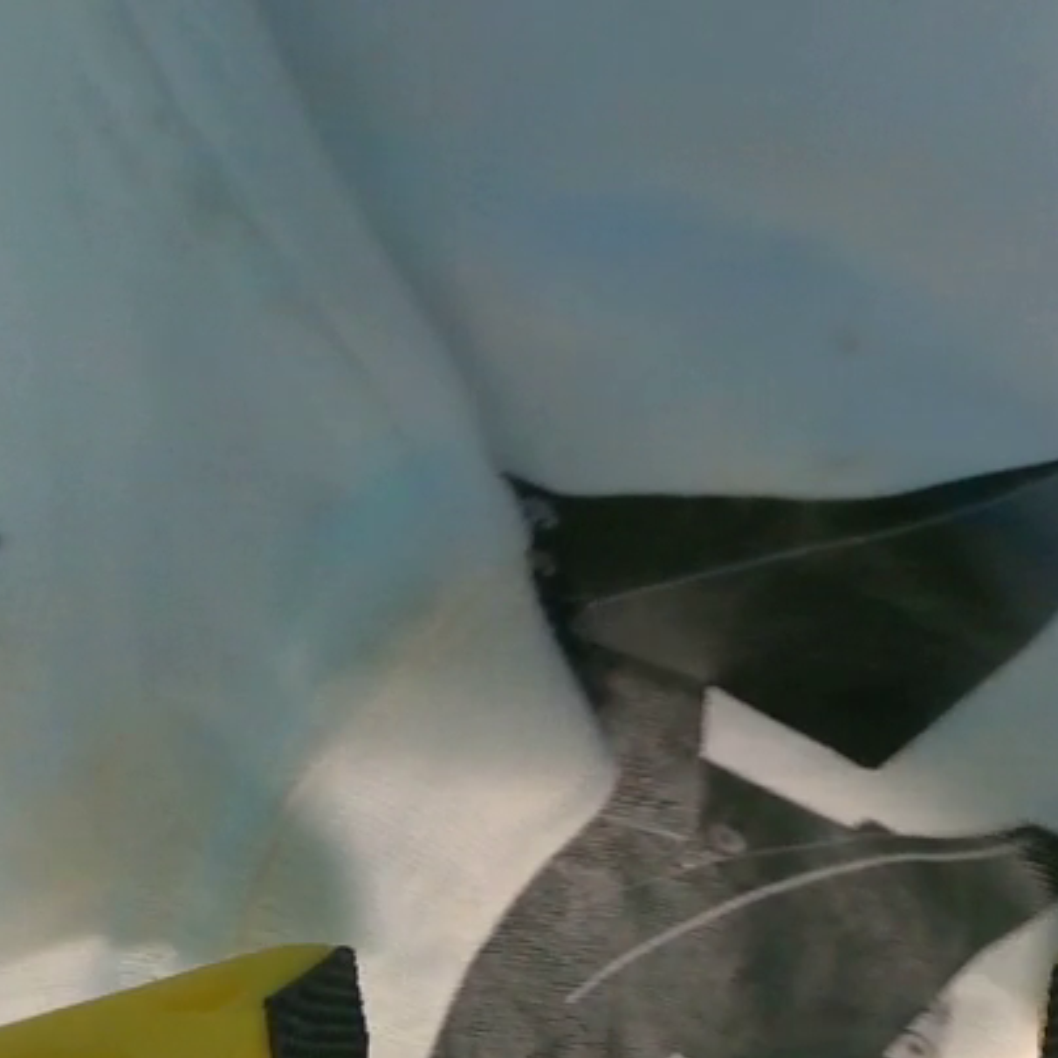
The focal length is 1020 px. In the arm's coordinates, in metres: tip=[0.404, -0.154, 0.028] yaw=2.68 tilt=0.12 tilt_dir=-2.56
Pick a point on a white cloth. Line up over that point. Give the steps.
White cloth: pixel (205, 682)
Going straight down, the gripper lands at: (687, 905)
Offset right in the image: about -0.046 m
Offset up in the image: about 0.026 m
Image right, in the arm's axes = (cos(yaw), sin(yaw)) = (cos(2.68), sin(2.68)) = (-0.895, 0.445)
Image up, in the arm's axes = (-sin(yaw), cos(yaw)) = (-0.445, -0.895)
Move = offset right * image right + offset up * image up = -0.046 * (-0.895, 0.445) + 0.026 * (-0.445, -0.895) = (0.030, -0.044) m
Target = tip + move = (0.404, -0.154) + (0.030, -0.044) = (0.434, -0.198) m
Length of the move = sqrt(0.030^2 + (-0.044)^2) = 0.053 m
Lined up already (within 0.02 m)? 0.053 >= 0.02, so no
